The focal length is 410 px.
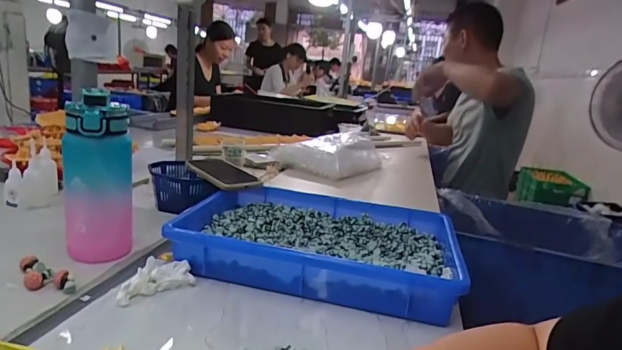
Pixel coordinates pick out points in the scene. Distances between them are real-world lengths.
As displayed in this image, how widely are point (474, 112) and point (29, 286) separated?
130.3 centimetres

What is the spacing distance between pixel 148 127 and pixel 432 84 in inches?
40.31

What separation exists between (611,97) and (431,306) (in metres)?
2.312

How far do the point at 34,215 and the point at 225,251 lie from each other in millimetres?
369

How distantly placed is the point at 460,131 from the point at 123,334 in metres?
1.356

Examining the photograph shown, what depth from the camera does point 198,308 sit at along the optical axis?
1.530 ft

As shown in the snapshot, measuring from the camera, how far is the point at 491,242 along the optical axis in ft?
3.059

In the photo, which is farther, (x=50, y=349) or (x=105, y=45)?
(x=105, y=45)

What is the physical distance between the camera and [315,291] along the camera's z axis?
0.495 m

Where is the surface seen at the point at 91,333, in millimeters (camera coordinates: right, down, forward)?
(-214, 154, 405)

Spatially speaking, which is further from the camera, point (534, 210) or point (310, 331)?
point (534, 210)

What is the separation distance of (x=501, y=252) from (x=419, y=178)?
20.15 inches

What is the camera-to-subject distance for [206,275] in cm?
52.1

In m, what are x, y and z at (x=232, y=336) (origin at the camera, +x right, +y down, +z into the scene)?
(-0.080, 0.163, 0.420)

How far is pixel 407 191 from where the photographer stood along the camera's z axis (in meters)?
1.369

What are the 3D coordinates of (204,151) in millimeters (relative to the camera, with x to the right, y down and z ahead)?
(-297, -66, 1152)

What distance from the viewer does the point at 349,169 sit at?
113.2 cm

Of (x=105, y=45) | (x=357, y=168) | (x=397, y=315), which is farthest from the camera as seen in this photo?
(x=357, y=168)

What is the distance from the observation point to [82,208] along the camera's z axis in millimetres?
508

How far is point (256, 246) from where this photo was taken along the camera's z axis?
0.486m

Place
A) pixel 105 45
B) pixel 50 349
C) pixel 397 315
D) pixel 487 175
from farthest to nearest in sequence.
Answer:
pixel 487 175 → pixel 105 45 → pixel 397 315 → pixel 50 349

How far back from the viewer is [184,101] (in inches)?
39.98

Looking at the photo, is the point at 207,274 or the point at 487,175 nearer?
the point at 207,274
